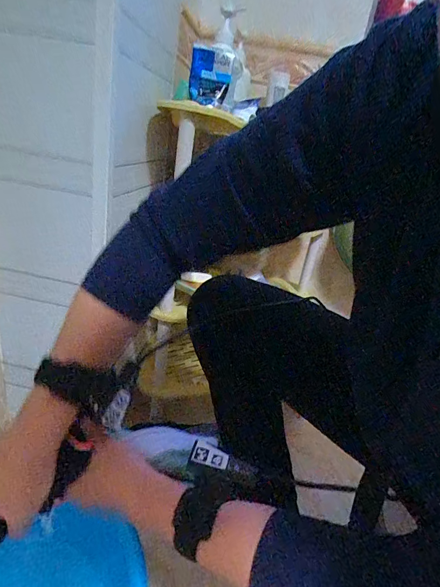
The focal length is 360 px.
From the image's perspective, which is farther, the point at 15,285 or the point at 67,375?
the point at 15,285

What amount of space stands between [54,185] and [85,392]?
364 mm

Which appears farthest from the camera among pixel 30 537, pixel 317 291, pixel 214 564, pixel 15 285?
pixel 317 291

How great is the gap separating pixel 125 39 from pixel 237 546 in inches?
24.29

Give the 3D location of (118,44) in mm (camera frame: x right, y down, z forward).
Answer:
(-138, -339, 495)

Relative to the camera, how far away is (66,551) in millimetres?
552

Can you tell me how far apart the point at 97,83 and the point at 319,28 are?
2.077 feet

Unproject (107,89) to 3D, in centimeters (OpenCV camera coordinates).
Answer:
(-18.0, -32.7, 58.2)

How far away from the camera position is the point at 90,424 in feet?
1.147

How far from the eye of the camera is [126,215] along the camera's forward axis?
26.19 inches

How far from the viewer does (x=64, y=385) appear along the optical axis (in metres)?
0.341

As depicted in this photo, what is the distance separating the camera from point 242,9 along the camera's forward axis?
0.689m

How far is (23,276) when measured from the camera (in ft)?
2.073

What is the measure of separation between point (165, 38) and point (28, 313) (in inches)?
21.75

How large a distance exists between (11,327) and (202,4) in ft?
2.531

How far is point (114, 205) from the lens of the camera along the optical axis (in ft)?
2.016

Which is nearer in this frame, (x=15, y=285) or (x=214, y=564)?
(x=214, y=564)

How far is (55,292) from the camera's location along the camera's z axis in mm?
640

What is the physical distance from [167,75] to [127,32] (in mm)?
247

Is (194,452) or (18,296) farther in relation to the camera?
(18,296)

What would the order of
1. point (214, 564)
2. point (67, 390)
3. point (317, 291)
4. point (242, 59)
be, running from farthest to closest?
point (317, 291)
point (242, 59)
point (67, 390)
point (214, 564)

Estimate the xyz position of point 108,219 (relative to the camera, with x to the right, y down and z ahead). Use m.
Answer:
(-0.193, -0.128, 0.630)

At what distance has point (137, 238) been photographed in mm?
345
